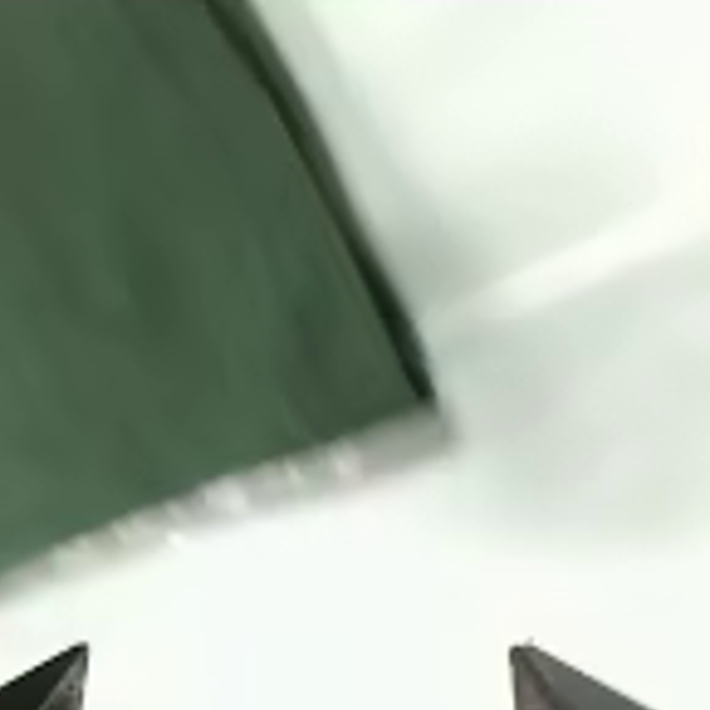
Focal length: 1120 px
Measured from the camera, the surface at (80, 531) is 27 cm away.
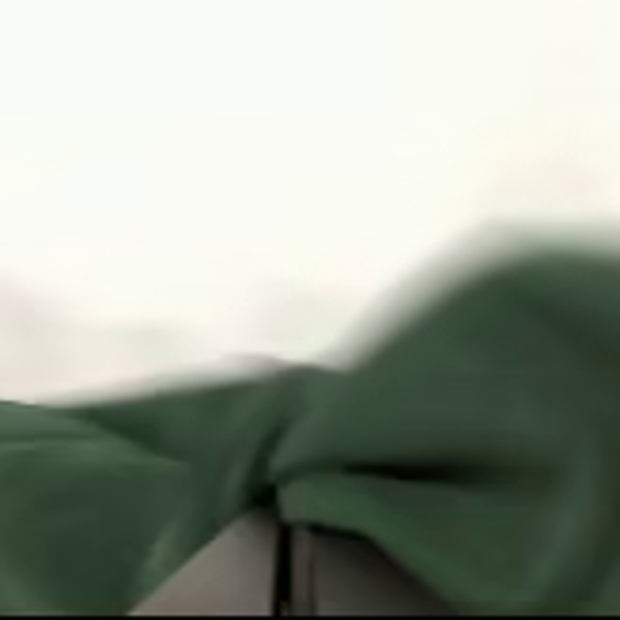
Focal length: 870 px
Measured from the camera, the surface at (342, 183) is 27 cm away.
